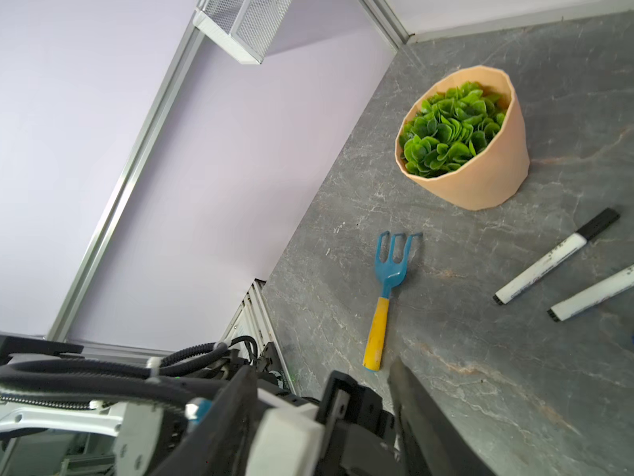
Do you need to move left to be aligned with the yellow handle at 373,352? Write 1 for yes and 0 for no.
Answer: 0
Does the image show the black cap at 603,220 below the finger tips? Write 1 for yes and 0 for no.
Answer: 0
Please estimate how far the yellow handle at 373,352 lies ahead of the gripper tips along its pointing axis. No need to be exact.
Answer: 21 cm
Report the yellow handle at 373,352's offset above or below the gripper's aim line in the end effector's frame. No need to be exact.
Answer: 25 cm down
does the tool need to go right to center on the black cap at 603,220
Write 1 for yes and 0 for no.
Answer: 1
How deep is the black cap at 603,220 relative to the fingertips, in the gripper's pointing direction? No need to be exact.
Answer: 18 cm
